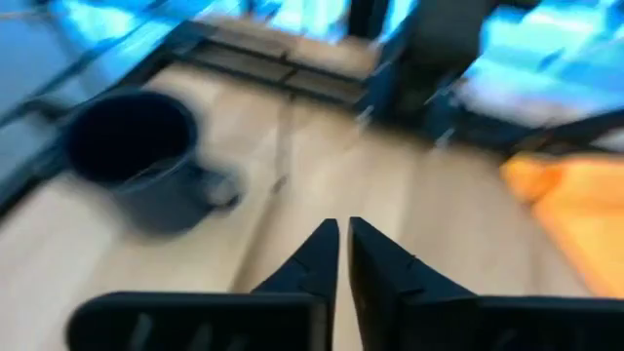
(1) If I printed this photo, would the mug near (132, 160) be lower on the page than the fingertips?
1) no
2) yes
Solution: 1) no
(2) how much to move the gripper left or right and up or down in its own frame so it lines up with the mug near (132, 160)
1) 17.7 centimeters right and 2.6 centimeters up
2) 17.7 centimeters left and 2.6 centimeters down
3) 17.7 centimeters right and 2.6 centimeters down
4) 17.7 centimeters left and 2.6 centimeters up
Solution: 2) 17.7 centimeters left and 2.6 centimeters down
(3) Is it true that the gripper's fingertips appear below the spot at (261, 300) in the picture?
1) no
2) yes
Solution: 1) no
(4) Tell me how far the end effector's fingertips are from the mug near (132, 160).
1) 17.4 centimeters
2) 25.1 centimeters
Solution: 2) 25.1 centimeters
